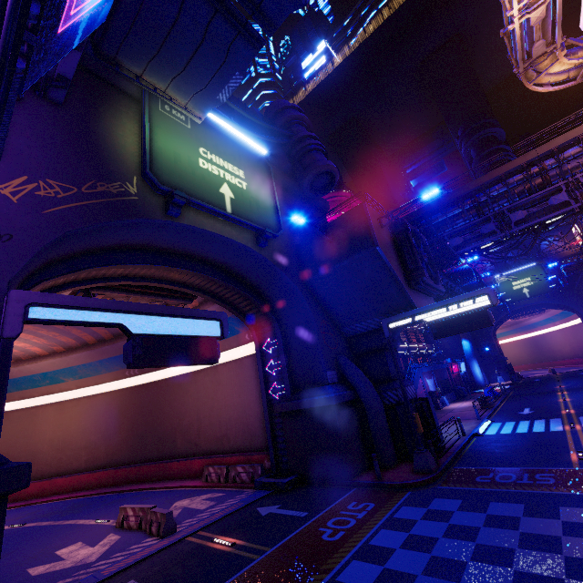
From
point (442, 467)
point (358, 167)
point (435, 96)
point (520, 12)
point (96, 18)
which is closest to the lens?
point (96, 18)

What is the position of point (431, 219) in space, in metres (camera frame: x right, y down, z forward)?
(13.60, -7.05, 28.36)

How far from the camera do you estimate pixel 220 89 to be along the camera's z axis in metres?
11.2

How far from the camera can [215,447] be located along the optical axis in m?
21.4

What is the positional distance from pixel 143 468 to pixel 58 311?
22.8 metres

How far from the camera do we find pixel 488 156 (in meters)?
54.4

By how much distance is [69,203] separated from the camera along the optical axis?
9.28 metres

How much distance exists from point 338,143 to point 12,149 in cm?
8190

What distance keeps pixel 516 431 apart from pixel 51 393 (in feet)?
125

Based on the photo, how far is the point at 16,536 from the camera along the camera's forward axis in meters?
15.6

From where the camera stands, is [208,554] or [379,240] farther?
[379,240]

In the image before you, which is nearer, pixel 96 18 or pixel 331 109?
pixel 96 18

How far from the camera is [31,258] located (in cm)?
805

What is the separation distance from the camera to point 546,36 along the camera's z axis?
66.0 ft

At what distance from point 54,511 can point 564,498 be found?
27924 millimetres

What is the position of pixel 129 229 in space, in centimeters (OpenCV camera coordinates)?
(-629, -243, 1134)

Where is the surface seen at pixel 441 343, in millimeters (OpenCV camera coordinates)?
(29446, 10293, 57281)

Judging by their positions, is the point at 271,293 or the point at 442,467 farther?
the point at 271,293

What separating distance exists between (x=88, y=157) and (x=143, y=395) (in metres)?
21.7

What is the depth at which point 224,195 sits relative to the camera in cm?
1411

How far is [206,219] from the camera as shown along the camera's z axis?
13.5 meters

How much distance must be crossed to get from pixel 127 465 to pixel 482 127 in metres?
76.4

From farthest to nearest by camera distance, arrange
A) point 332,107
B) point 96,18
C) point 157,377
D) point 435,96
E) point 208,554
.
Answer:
point 332,107
point 435,96
point 157,377
point 208,554
point 96,18
